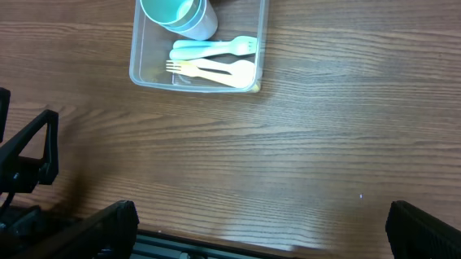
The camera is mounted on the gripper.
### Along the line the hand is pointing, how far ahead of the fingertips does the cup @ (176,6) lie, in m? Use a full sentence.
In the gripper's forward direction, the gap from the tips to the cup @ (176,6) measures 0.346 m.

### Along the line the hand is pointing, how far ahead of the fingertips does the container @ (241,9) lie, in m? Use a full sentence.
In the gripper's forward direction, the gap from the tips to the container @ (241,9) measures 0.411 m.

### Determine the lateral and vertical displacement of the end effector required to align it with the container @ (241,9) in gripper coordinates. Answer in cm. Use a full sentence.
It's 3.1 cm left and 5.5 cm up in the gripper's frame.

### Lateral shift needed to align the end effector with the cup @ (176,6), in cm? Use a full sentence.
To line the gripper up with the cup @ (176,6), it needs to move 12.2 cm left.

